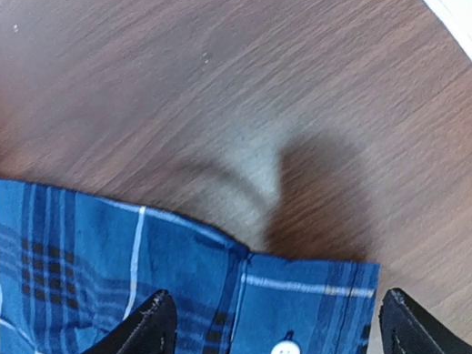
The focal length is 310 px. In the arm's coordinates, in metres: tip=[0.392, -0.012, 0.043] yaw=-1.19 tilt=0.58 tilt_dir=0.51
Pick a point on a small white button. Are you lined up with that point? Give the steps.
Small white button: pixel (286, 353)
Going straight down, the gripper lands at: (283, 290)
Gap right in the image ≈ 0.001 m
Gap up in the image ≈ -0.030 m
Image right, in the arm's axes = (cos(yaw), sin(yaw)) = (cos(-1.19), sin(-1.19)) = (0.372, -0.928)
Image up, in the arm's axes = (-sin(yaw), cos(yaw)) = (0.928, 0.372)
Move = gap right · image right + gap up · image up = 0.001 · (0.372, -0.928) + (-0.030) · (0.928, 0.372) = (-0.027, -0.012) m
Goal = tip + move = (0.392, -0.012) + (-0.027, -0.012) = (0.365, -0.024) m
Distance to move = √((-0.027)² + (-0.012)²) = 0.030 m
Lined up (within 0.02 m)? 0.030 ≥ 0.02, so no
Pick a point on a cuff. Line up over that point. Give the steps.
Cuff: pixel (306, 308)
Going straight down, the gripper lands at: (283, 290)
Gap right in the image ≈ 0.009 m
Gap up in the image ≈ -0.008 m
Image right, in the arm's axes = (cos(yaw), sin(yaw)) = (cos(-1.19), sin(-1.19)) = (0.372, -0.928)
Image up, in the arm's axes = (-sin(yaw), cos(yaw)) = (0.928, 0.372)
Move = gap right · image right + gap up · image up = 0.009 · (0.372, -0.928) + (-0.008) · (0.928, 0.372) = (-0.004, -0.011) m
Goal = tip + move = (0.392, -0.012) + (-0.004, -0.011) = (0.388, -0.023) m
Distance to move = √((-0.004)² + (-0.011)²) = 0.012 m
Already lined up (within 0.02 m)? 0.012 < 0.02, so yes
